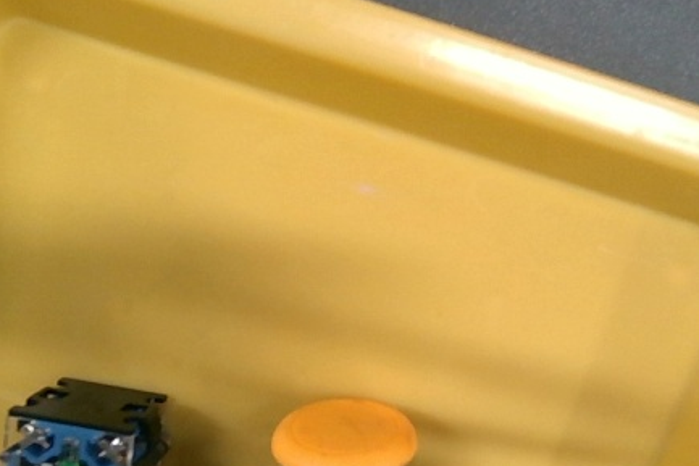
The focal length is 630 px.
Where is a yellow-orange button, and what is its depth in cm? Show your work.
Position in the image: (336, 444)
Opposite edges: (272, 445), (415, 445)
Apparent size = 415 - 272 = 143 px
Actual size ~ 3.7 cm
Distance from the camera = focal length * actual size / apparent size = 630 * 3.7 / 143 = 16.3 cm
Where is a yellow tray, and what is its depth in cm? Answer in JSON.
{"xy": [146, 162], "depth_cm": 17.2}
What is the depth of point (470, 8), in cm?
16.3
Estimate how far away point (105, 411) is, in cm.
16.9
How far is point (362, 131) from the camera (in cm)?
16.9
